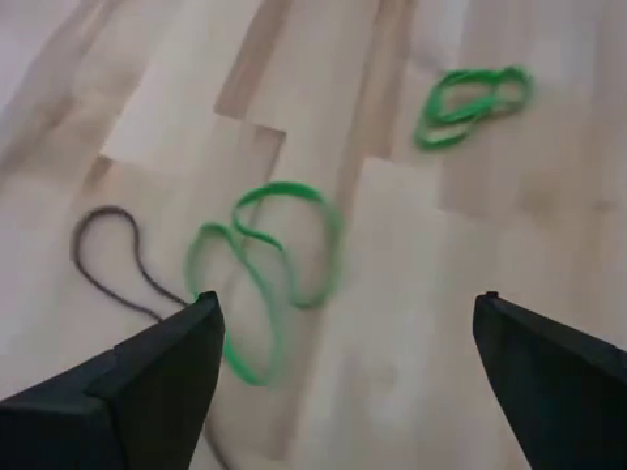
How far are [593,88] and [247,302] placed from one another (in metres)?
0.259

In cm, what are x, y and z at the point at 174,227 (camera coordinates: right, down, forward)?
(-6.7, -0.3, 20.3)

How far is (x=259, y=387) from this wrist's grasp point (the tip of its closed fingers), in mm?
89

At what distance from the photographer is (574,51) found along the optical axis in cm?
28.5

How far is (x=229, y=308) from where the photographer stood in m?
0.191

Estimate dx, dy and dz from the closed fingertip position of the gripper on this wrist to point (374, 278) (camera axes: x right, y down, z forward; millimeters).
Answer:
(19, 1, 95)

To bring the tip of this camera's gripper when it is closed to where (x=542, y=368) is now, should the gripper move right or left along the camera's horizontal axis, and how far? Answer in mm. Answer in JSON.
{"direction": "right", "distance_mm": 33}

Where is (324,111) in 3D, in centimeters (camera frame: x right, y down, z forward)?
(0.6, -7.0, 24.1)

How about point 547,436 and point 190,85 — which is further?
point 190,85

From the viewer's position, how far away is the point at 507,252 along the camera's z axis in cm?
21.8

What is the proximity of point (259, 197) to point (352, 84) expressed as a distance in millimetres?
94

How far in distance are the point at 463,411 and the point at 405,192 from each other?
110 mm

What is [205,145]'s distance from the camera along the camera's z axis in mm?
224

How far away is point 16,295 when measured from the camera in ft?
0.600

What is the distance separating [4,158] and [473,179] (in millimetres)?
243

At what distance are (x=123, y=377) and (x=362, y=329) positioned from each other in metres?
0.141

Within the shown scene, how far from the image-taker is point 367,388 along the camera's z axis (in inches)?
7.23

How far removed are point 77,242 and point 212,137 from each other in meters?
0.084

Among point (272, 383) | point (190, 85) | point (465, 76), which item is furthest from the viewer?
point (465, 76)

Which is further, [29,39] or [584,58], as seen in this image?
[584,58]

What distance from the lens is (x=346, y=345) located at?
7.49 inches

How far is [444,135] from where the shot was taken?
244 millimetres

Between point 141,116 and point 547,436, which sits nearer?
point 547,436

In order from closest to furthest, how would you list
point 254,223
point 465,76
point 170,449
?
point 170,449 → point 254,223 → point 465,76

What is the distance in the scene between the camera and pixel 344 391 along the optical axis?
0.598ft

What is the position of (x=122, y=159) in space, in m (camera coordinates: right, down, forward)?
(-0.098, -0.038, 0.215)

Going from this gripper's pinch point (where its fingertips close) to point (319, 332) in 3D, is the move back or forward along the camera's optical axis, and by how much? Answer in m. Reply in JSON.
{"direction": "forward", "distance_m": 0.082}
